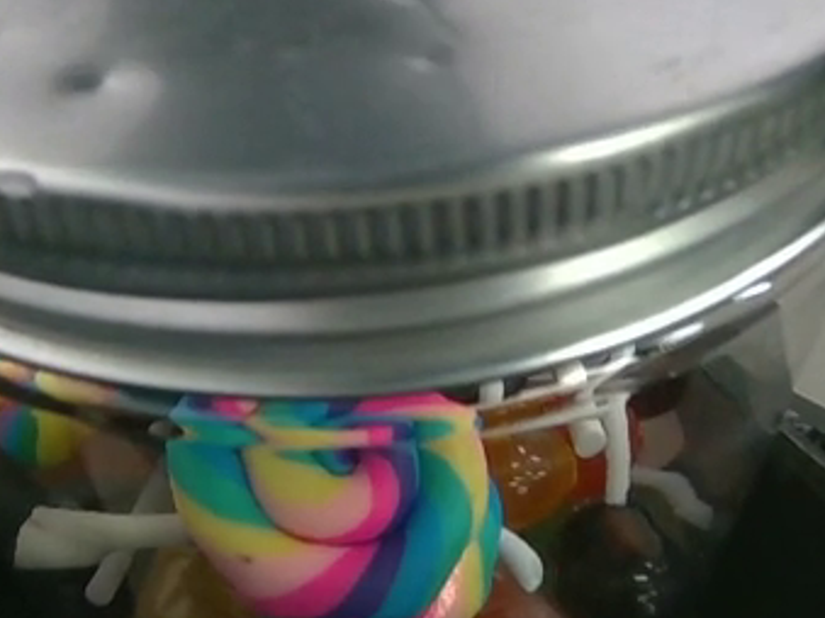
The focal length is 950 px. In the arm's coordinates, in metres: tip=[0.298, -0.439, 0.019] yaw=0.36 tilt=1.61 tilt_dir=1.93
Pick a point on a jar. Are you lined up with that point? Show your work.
Jar: at (295, 79)
Where the gripper would land if lowered vertically: (371, 350)
Gap right in the image ≈ -0.001 m
Gap up in the image ≈ -0.049 m (measured parallel to the ground, though from here the point appears above the landing spot)
Image right, in the arm's axes = (cos(yaw), sin(yaw)) = (cos(0.36), sin(0.36)) = (0.936, 0.352)
Image up, in the arm's axes = (-sin(yaw), cos(yaw)) = (-0.352, 0.936)
Move = gap right * image right + gap up * image up = -0.001 * (0.936, 0.352) + (-0.049) * (-0.352, 0.936) = (0.016, -0.046) m
Target = tip + move = (0.298, -0.439) + (0.016, -0.046) = (0.314, -0.485) m
Distance to move = sqrt(0.016^2 + (-0.046)^2) = 0.049 m
Lined up (within 0.02 m)? 0.049 >= 0.02, so no
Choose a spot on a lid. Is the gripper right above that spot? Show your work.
Lid: at (322, 6)
Where the gripper would land if lowered vertically: (371, 350)
Gap right in the image ≈ -0.001 m
Gap up in the image ≈ -0.042 m (measured parallel to the ground, though from here the point appears above the landing spot)
Image right, in the arm's axes = (cos(yaw), sin(yaw)) = (cos(0.36), sin(0.36)) = (0.936, 0.352)
Image up, in the arm's axes = (-sin(yaw), cos(yaw)) = (-0.352, 0.936)
Move = gap right * image right + gap up * image up = -0.001 * (0.936, 0.352) + (-0.042) * (-0.352, 0.936) = (0.014, -0.040) m
Target = tip + move = (0.298, -0.439) + (0.014, -0.040) = (0.312, -0.479) m
Distance to move = sqrt(0.014^2 + (-0.040)^2) = 0.042 m
Lined up (within 0.02 m)? 0.042 >= 0.02, so no
